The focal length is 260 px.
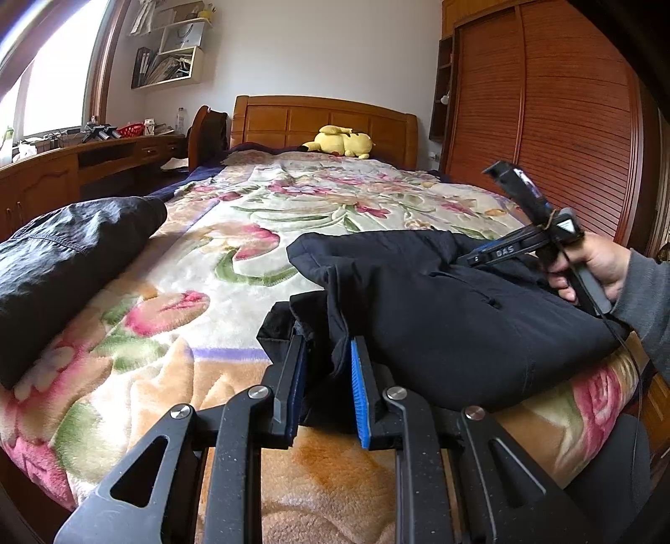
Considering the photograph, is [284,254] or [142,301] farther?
[284,254]

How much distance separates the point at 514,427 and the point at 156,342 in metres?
0.255

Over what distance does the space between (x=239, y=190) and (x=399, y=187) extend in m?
0.670

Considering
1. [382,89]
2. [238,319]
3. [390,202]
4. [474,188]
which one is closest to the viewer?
[238,319]

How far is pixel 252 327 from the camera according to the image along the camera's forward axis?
193mm

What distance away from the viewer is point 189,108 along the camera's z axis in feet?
4.783

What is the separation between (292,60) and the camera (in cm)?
140.9

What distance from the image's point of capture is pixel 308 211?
0.514 m

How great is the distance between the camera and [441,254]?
0.242m

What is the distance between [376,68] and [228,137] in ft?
4.208

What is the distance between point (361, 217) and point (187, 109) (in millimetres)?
1918

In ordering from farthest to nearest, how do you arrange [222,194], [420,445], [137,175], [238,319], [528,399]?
[137,175] > [222,194] > [238,319] > [528,399] > [420,445]

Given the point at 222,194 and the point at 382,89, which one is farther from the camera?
the point at 382,89

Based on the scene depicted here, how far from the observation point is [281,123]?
1581mm

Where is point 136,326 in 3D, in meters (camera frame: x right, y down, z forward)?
(-0.159, 0.037, 0.169)

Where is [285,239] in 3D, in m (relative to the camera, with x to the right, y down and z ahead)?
(-0.062, -0.061, 0.375)

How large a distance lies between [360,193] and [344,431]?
0.748m

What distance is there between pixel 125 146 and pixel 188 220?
109.3 centimetres

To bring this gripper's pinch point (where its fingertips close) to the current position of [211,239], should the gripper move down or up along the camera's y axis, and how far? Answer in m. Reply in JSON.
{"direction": "up", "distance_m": 0.098}

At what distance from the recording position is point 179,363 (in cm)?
14.1

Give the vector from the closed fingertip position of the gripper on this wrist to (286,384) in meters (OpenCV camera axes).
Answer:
(-0.014, 0.000, -0.050)

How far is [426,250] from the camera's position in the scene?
0.785 feet

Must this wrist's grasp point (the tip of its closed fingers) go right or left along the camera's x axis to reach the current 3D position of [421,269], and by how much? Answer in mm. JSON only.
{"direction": "right", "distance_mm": 83}

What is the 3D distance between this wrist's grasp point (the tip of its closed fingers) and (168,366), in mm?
105

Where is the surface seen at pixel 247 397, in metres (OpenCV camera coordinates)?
(-0.025, 0.036, 0.071)

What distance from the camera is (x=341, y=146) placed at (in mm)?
1498

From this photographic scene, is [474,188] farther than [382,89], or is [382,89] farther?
[382,89]
